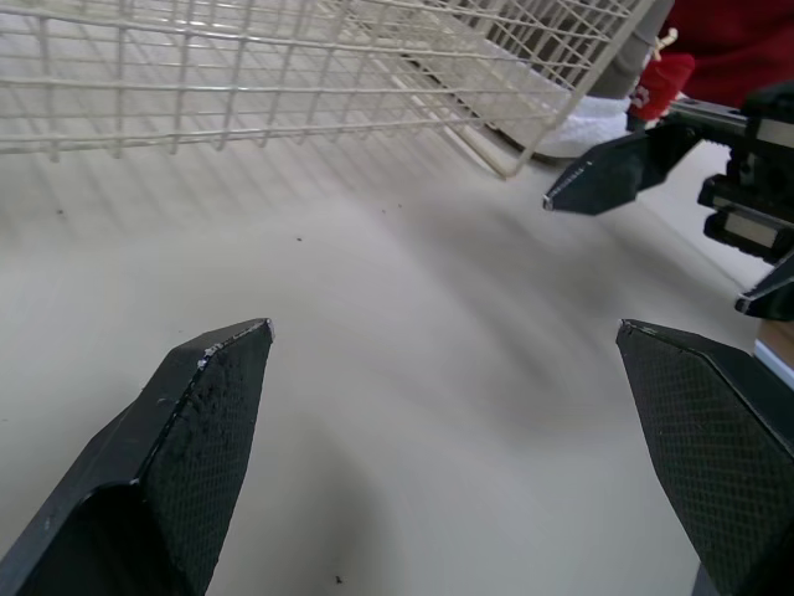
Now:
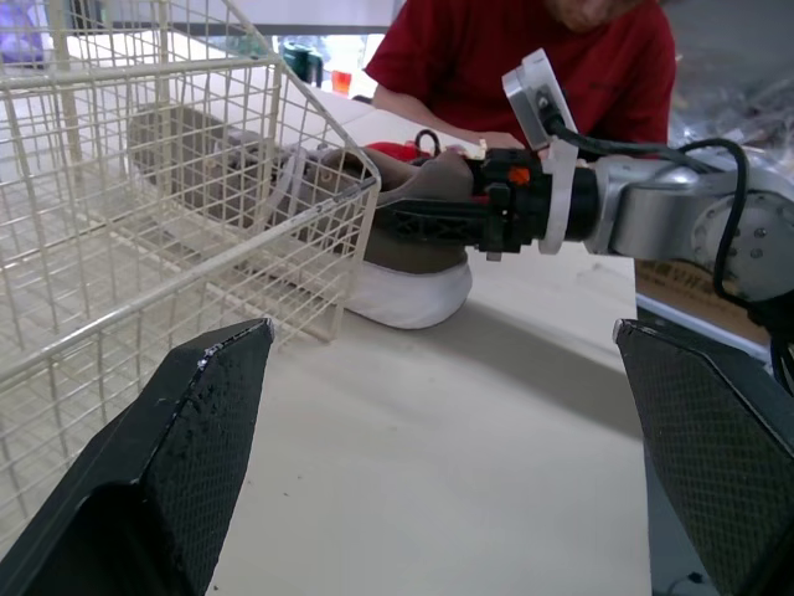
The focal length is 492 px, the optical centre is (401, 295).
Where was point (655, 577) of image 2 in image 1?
hidden
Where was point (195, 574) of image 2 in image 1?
on the gripper
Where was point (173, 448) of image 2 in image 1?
on the gripper
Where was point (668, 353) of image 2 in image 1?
on the gripper
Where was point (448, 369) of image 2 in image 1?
hidden
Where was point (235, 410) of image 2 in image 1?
on the gripper
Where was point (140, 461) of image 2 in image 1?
on the gripper
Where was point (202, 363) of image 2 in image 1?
on the gripper
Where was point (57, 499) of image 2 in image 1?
on the gripper
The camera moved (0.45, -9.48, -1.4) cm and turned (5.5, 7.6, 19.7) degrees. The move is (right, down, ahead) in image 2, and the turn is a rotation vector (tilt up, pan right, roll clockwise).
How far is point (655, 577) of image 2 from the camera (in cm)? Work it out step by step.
Match in image 1: hidden, so can't triangulate
Depth by eye ≈ 21.9 cm
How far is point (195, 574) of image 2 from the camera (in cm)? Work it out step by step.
Match in image 1: it moves with the camera, so can't triangulate
Depth by eye ≈ 6.6 cm
